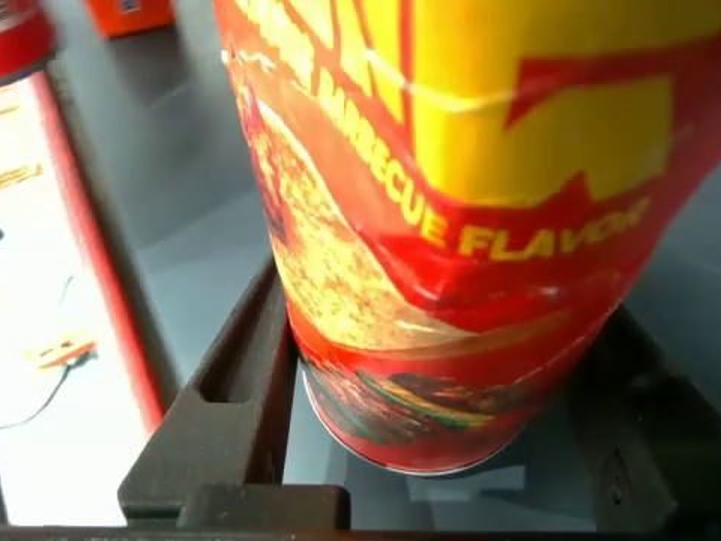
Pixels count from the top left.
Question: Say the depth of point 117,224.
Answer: 8.6 inches

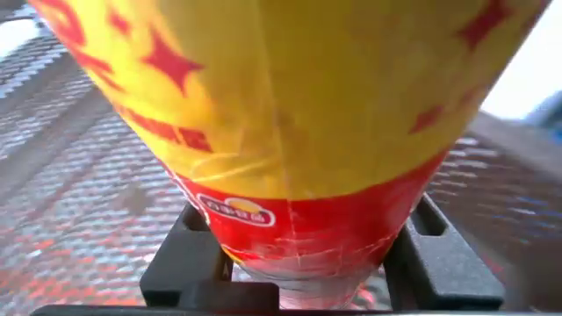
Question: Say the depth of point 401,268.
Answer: 3.3 inches

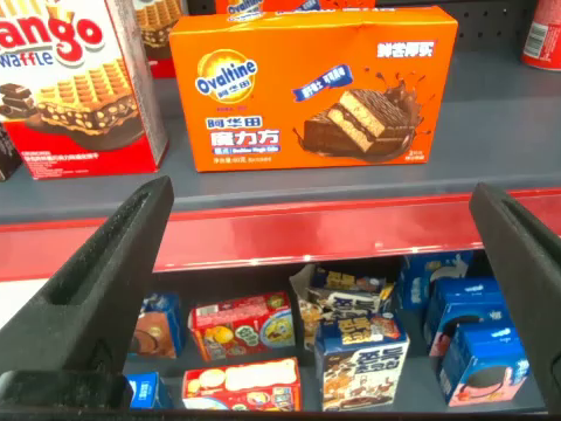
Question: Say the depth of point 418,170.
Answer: 10.7 inches

